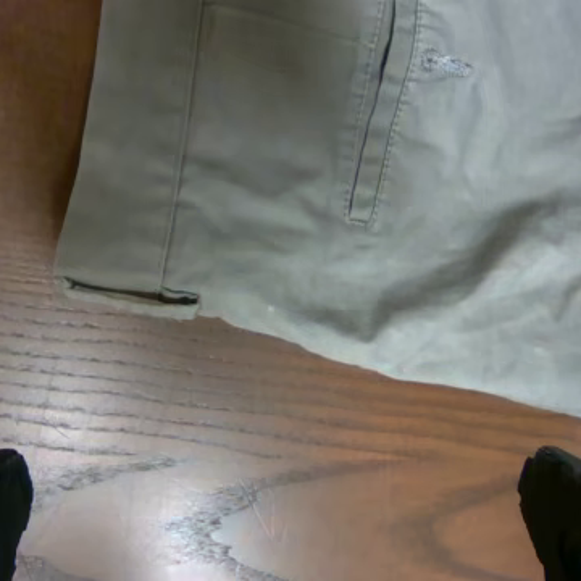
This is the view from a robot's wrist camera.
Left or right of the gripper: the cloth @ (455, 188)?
right
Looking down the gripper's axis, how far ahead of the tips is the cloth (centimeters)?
16.0 centimetres
